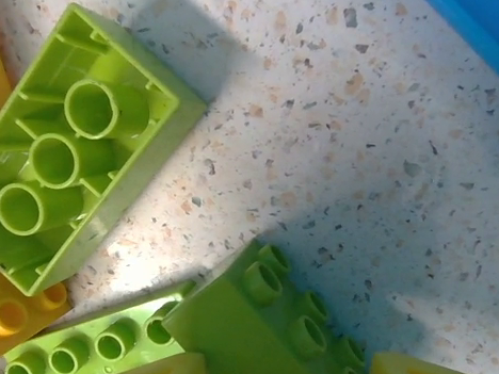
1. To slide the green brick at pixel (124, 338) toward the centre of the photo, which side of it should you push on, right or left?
Left.
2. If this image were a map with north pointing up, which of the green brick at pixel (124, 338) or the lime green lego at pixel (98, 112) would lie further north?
The lime green lego.
